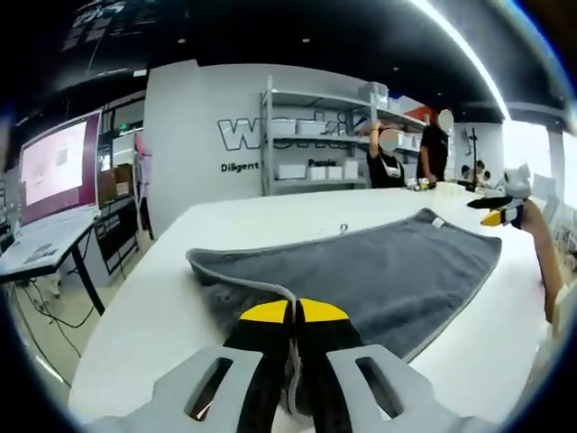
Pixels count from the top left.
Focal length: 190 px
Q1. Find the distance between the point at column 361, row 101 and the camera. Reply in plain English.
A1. In camera coordinates, the point at column 361, row 101 has a depth of 2225 millimetres.

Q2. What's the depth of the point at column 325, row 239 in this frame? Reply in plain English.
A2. The distance from the camera to the point at column 325, row 239 is 425 millimetres.

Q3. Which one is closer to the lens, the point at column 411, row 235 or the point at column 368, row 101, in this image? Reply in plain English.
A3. In this photo, of the point at column 411, row 235 and the point at column 368, row 101, the one closer to the camera is the point at column 411, row 235.

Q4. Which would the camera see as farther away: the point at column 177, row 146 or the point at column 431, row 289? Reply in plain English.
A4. Given the point at column 177, row 146 and the point at column 431, row 289, the farther one from the lens is the point at column 177, row 146.

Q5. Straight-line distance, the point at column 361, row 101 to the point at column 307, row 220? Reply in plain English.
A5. The point at column 361, row 101 and the point at column 307, row 220 sit about 2480 millimetres from each other.

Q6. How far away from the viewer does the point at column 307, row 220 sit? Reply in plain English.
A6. Relative to the camera, the point at column 307, row 220 sits at a depth of 611 millimetres.

